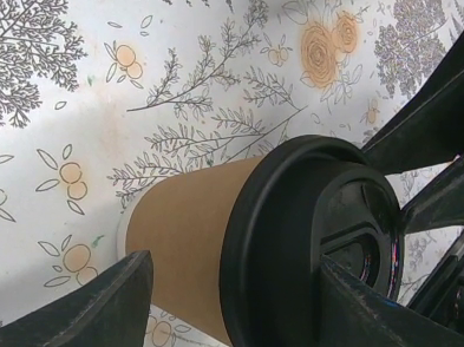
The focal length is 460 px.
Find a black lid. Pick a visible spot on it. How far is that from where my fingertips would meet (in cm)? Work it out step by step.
Where the fingertips would meet: pixel (229, 265), depth ≈ 14.9 cm
Black lid: pixel (312, 202), depth ≈ 13.8 cm
Ahead = object depth - fingertip depth = 13.8 - 14.9 = -1.1 cm
Right of the fingertips ≈ 2.5 cm
Down from the fingertips ≈ -2.0 cm
Straight-line distance = √(ahead² + right² + down²) = √((-1.1)² + 2.5² + (-2.0)²) = 3.4 cm
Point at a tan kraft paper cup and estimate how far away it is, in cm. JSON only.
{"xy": [176, 222], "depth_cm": 17.3}
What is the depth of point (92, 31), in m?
0.20
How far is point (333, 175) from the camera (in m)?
0.15
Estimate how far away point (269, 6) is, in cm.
28.1
